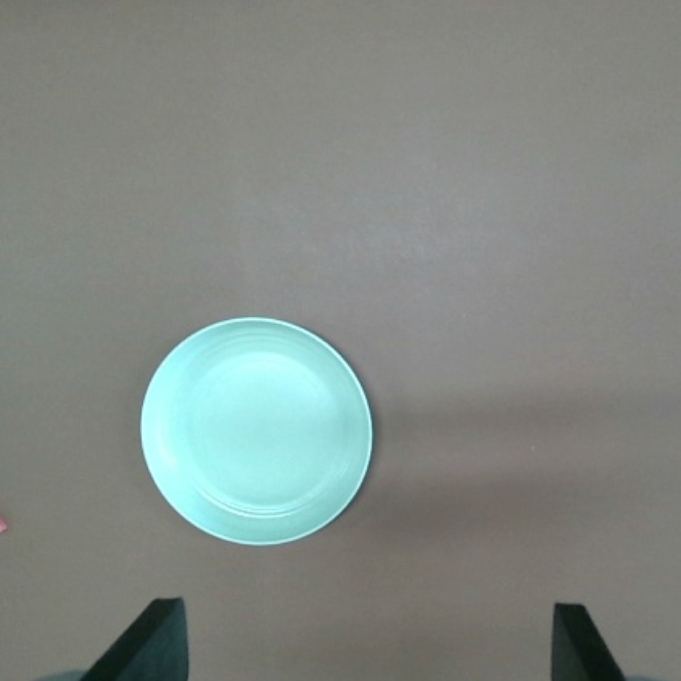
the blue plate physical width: 197 mm
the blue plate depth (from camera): 553 mm
